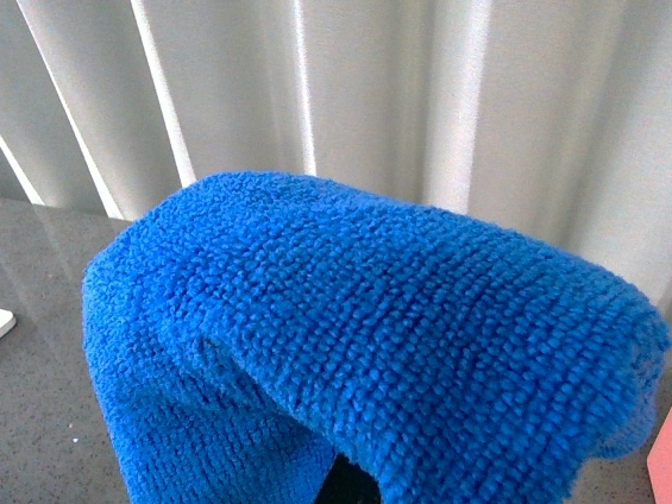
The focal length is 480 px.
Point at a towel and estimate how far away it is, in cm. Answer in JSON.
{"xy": [359, 357], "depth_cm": 6.7}
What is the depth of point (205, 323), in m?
0.075
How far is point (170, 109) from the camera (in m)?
0.502
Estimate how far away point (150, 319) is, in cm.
8.3
